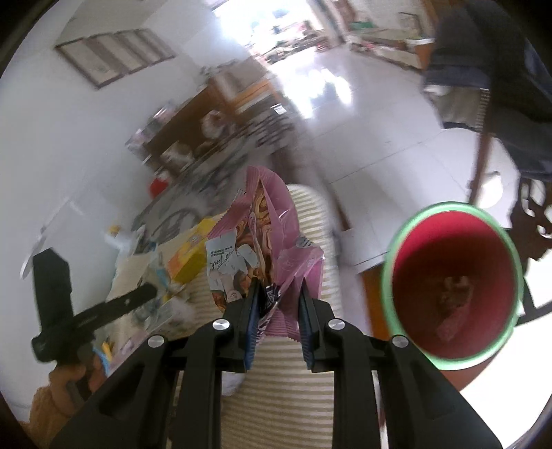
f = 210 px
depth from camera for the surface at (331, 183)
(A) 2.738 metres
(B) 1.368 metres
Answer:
(B) 1.368 metres
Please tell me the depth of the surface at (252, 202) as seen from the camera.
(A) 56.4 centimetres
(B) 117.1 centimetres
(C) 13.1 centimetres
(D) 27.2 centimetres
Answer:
(C) 13.1 centimetres
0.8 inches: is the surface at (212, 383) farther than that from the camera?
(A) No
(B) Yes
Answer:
(B) Yes
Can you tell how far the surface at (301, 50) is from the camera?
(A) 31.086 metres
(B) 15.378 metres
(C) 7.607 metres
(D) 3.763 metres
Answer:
(D) 3.763 metres
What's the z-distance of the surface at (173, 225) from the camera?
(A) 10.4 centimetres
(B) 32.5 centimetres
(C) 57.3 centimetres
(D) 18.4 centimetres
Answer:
(C) 57.3 centimetres
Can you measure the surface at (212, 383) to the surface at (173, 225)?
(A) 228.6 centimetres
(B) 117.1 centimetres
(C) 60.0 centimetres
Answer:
(C) 60.0 centimetres
